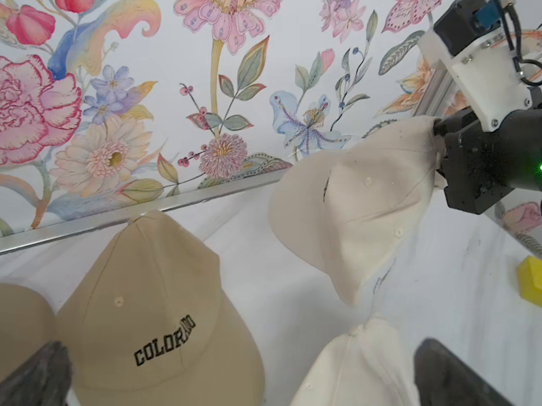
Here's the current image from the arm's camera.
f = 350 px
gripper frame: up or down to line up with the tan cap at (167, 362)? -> Down
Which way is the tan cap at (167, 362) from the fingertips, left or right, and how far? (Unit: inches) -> Left 2.9in
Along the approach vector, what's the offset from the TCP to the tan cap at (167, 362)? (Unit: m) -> 0.158m
